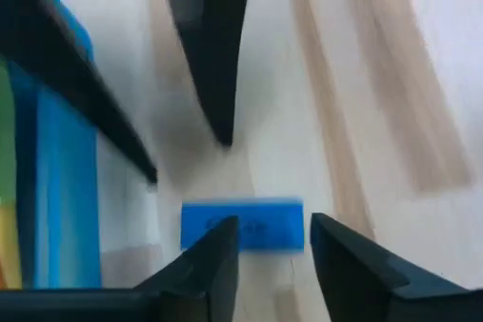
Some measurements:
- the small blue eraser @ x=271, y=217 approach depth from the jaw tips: 0.6 in
